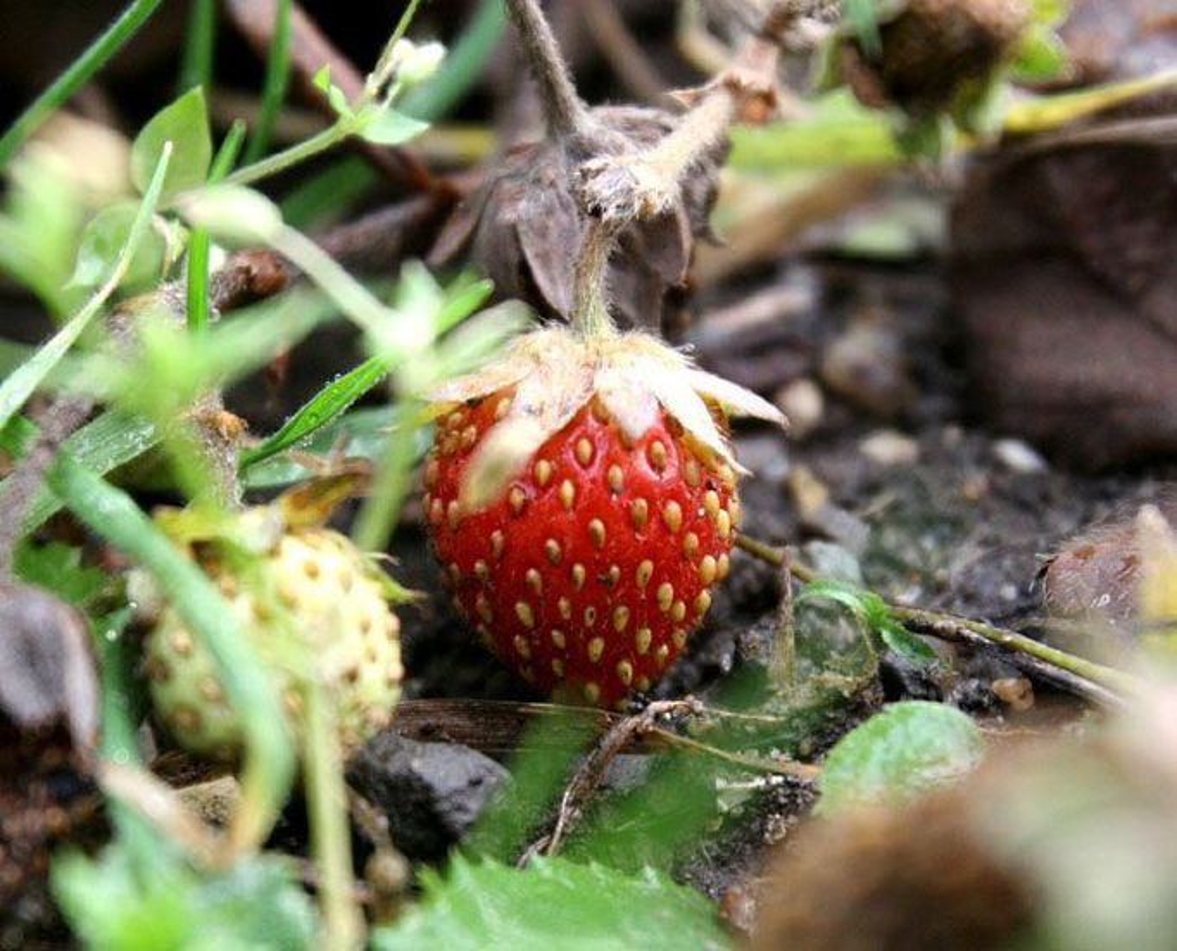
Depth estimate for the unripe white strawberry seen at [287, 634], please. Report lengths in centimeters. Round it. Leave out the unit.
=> 11
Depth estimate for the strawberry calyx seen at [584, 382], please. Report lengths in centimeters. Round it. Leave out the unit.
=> 13
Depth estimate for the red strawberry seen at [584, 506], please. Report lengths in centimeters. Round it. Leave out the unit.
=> 13
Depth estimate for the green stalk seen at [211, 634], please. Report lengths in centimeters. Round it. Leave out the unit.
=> 10
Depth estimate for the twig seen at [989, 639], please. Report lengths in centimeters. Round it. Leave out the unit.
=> 13
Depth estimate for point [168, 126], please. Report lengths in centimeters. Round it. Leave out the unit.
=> 14
